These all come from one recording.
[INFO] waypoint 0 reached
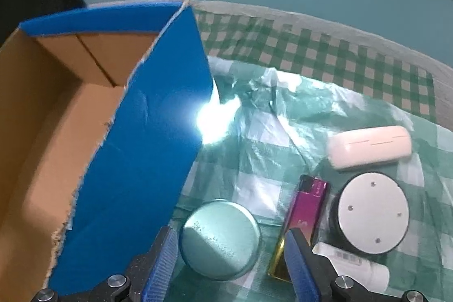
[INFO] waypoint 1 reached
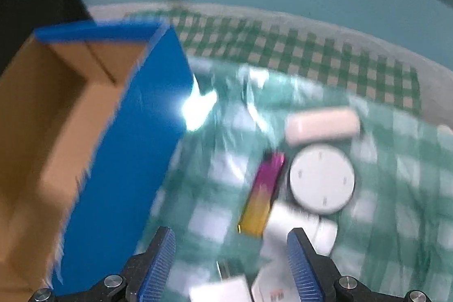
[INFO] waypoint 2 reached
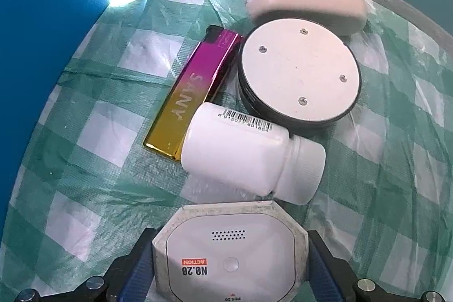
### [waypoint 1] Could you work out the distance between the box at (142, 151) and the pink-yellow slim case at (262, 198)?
The vector from the box at (142, 151) to the pink-yellow slim case at (262, 198) has a length of 0.109 m.

